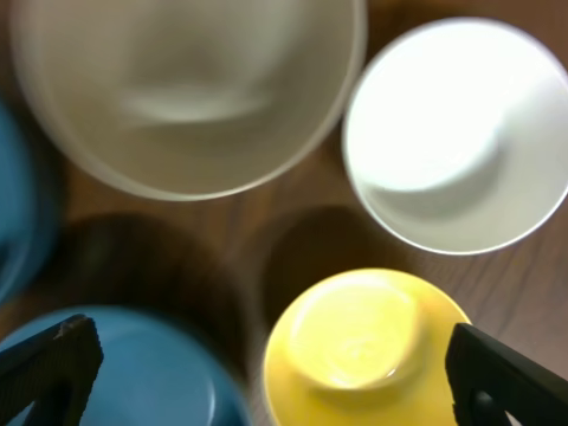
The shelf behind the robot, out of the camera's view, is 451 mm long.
From the spot at pixel <95, 57>, how far is the spot at pixel <376, 394>, in millimetres? Return JSON.
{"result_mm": 284}
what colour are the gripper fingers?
The gripper fingers are black.
Tell me how far into the scene the yellow bowl located at <359, 337> sits, measured from the camera. Report lengths in millimetres. Return JSON.
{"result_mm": 253}
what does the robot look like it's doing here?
It seems to be reaching down to pick up one of the cups or bowls on the table.
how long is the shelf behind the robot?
The shelf is 451 mm long.
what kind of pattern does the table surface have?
brown wood grain
depth from camera for the blue bowl located at <140, 367>
Report lengths in millimetres. Return JSON.
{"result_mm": 259}
I want to know how far the yellow bowl located at <359, 337> is from the blue bowl located at <140, 367>. Report lengths in millimetres. Return JSON.
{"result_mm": 150}
